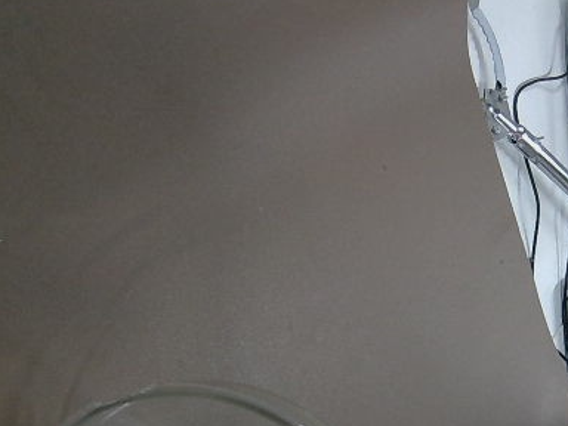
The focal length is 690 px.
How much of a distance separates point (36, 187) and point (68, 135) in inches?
0.84

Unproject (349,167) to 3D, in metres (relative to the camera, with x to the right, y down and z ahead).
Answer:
(0.032, -0.022, 0.335)

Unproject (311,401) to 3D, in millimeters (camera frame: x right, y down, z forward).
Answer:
(12, 82, 295)

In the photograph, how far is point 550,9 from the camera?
78.9 cm

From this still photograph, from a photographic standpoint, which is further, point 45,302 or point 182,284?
point 182,284

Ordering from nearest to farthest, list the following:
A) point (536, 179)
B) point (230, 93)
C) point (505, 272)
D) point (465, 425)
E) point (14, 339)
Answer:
point (14, 339), point (230, 93), point (465, 425), point (505, 272), point (536, 179)

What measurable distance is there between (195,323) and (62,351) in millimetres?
52

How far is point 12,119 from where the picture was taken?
8.84 inches

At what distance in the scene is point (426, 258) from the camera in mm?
370

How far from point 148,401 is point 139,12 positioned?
0.140 meters

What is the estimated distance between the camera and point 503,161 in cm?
65.7

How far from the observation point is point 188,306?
25.9cm

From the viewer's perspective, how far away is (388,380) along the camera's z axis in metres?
0.334

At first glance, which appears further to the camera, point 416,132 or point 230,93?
point 416,132

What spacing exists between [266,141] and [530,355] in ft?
0.828

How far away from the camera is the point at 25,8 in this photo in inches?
9.19

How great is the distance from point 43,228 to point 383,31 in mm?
216

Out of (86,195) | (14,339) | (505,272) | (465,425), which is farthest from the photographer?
(505,272)

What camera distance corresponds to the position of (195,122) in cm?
27.4

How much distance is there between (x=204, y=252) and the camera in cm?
26.8

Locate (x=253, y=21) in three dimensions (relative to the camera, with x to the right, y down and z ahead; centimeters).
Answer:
(-1.2, -8.1, 30.3)

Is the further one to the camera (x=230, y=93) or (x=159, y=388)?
(x=230, y=93)
